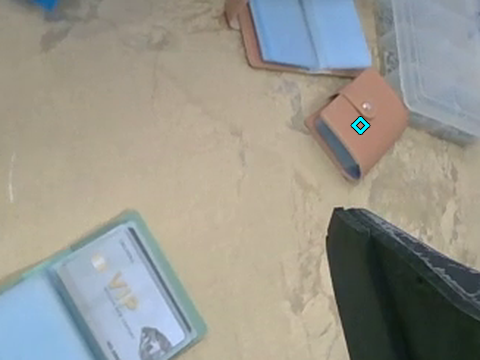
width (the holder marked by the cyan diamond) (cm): 7.5
